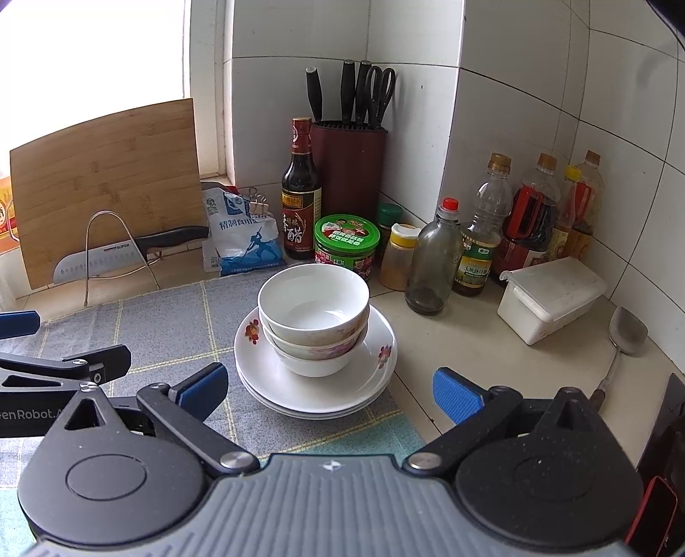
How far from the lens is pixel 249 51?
41.0 cm

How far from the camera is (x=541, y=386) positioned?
36.0cm

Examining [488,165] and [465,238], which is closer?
[488,165]

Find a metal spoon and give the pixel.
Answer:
[624,339]

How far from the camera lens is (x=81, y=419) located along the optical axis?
0.060 m

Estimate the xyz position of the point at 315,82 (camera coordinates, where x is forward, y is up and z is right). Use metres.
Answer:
(0.418, 0.327, -0.024)

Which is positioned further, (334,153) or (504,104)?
(334,153)

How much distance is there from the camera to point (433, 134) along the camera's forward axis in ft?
1.335

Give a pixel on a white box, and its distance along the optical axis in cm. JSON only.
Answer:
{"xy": [552, 298], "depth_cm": 39.1}

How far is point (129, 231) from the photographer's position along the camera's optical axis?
0.422 meters

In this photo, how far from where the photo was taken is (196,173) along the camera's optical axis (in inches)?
18.56

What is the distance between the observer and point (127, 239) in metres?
0.438

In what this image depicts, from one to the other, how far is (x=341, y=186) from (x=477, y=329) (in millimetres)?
321

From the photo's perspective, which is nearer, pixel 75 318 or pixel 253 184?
pixel 75 318

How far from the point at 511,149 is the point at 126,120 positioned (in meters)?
0.625

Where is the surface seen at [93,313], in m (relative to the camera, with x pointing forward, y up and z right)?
(0.416, -0.032, -0.389)

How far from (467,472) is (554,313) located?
1.398 ft

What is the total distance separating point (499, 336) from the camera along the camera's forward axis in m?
0.436

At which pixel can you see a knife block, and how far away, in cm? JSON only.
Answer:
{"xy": [349, 189], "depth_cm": 52.9}

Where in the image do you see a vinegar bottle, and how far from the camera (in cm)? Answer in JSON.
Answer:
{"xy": [301, 201], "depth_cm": 49.6}

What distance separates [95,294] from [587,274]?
35.62 inches

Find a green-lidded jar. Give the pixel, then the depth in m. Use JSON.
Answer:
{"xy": [346, 244], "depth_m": 0.470}
